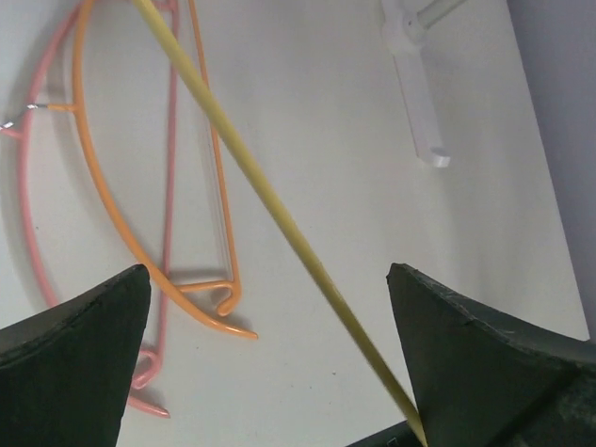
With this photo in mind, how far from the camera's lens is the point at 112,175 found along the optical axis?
1.053 feet

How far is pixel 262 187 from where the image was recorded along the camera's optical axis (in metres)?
0.39

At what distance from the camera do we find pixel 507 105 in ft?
2.23

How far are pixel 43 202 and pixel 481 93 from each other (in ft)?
2.03

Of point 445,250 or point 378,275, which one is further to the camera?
point 445,250

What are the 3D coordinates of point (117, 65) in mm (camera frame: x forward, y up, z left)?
(340, 137, 157)

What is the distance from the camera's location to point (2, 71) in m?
0.29

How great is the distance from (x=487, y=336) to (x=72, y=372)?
0.296ft

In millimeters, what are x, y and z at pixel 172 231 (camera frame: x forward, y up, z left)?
(338, -6, 107)

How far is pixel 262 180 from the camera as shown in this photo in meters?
0.39

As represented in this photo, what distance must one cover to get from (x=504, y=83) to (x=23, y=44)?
2.238ft

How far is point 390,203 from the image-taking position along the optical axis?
1.597ft

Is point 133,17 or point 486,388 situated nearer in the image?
point 486,388

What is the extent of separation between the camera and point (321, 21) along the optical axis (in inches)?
19.13

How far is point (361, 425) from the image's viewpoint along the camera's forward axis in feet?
1.32

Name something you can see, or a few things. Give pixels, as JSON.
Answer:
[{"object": "pink plastic hanger", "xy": [24, 185]}]

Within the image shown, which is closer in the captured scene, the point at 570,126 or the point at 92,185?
the point at 92,185

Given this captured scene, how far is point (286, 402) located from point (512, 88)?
632 mm
